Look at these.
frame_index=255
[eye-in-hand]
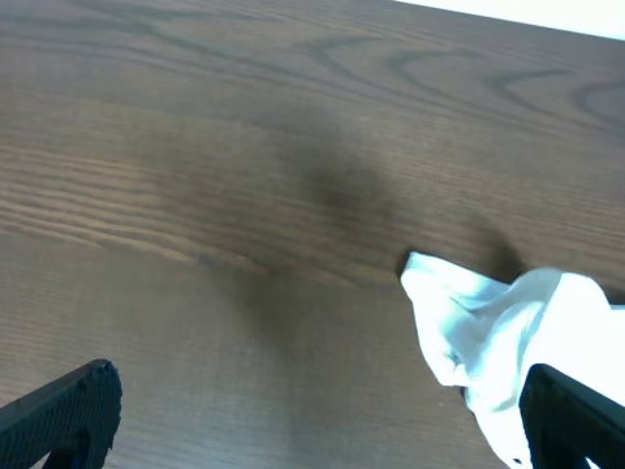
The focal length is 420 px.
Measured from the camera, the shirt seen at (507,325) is 0.260 m away.
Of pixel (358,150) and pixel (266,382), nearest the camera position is pixel (266,382).
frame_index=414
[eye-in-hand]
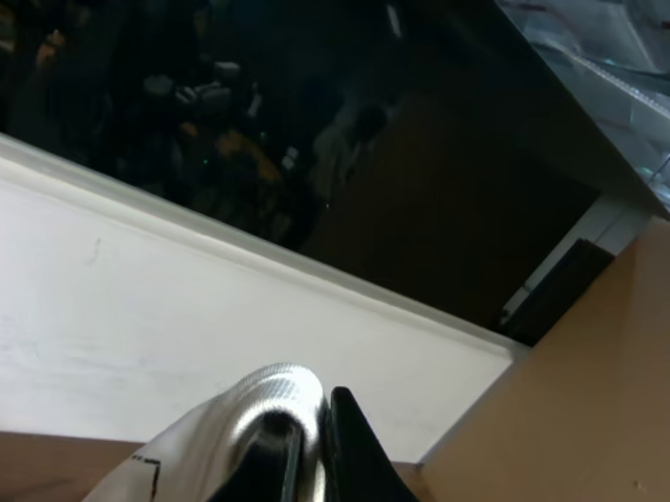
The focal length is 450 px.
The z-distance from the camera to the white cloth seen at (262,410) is 0.082 m.
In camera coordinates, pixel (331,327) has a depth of 0.736 m.
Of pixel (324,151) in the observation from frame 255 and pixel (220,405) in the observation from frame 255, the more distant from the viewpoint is pixel (324,151) in the observation from frame 255.
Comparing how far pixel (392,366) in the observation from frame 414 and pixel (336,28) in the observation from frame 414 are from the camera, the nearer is pixel (336,28) in the observation from frame 414.
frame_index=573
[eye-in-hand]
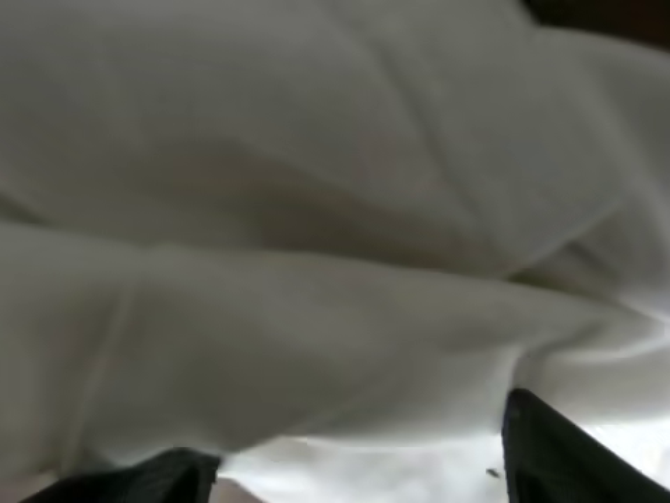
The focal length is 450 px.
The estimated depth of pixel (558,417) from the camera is 0.077 m.
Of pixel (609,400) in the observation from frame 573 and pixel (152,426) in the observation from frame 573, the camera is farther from pixel (609,400) in the observation from frame 573.
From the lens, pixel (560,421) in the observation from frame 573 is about 0.075 m away.
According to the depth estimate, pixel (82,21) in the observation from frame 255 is 0.441 m from the camera.
